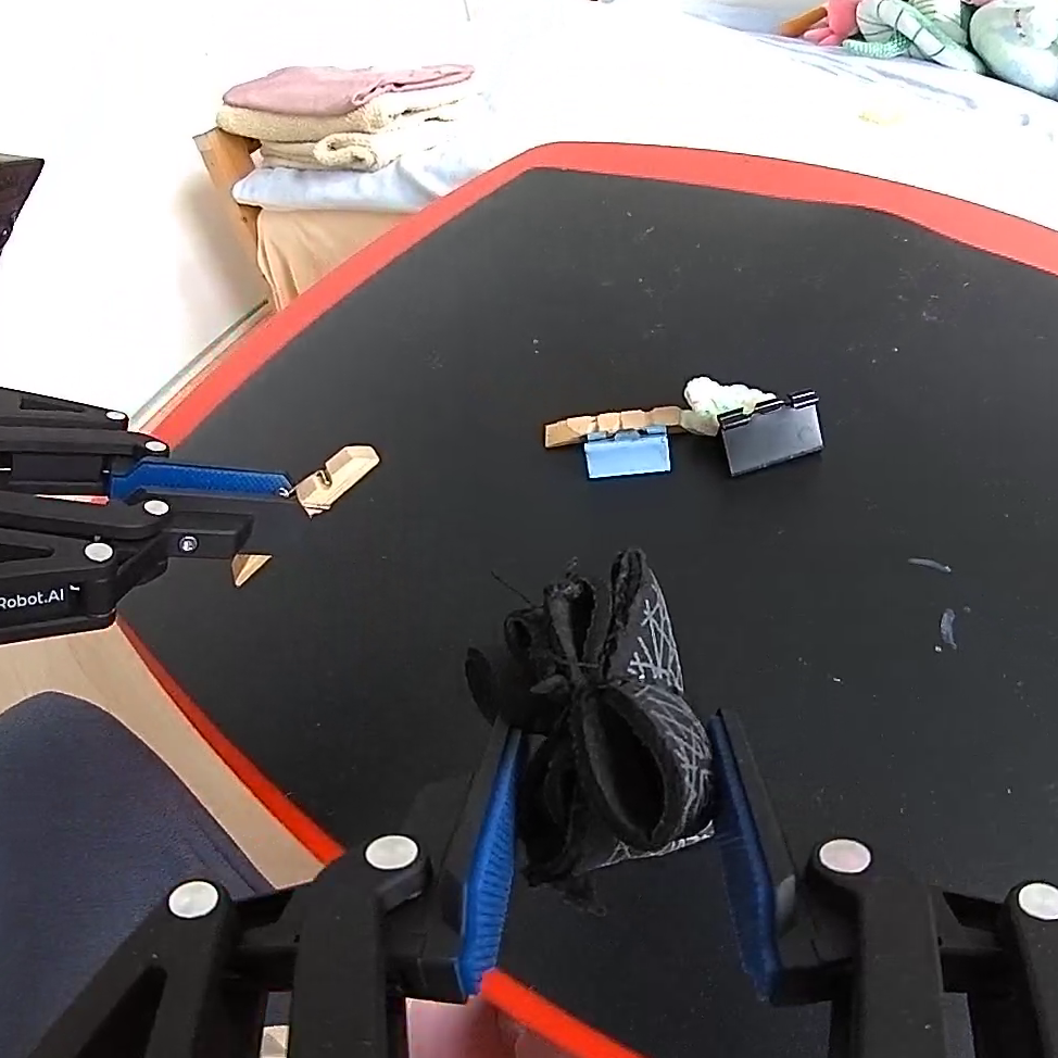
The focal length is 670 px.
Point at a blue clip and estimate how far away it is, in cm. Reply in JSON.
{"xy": [627, 451], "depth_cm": 25.0}
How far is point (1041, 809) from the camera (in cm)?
15.8
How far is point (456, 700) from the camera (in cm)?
20.8
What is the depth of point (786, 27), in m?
1.05
